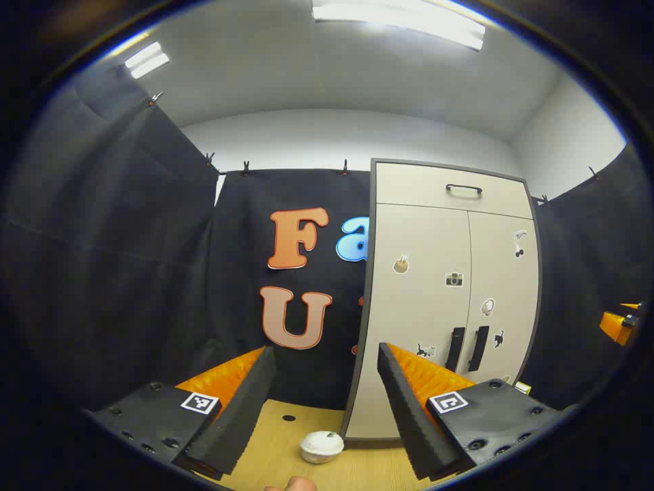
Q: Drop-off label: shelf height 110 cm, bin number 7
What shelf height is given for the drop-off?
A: 110 cm
Q: Give me the direct distance from point <188, 269> to the dark handle @ <463, 188>. (Unit: cm)
A: Around 106.8 cm
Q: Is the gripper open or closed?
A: The gripper is open.
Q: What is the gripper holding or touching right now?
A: The gripper isn't holding or touching anything.
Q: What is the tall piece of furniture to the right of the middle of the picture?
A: A pale cabinet with dark edges
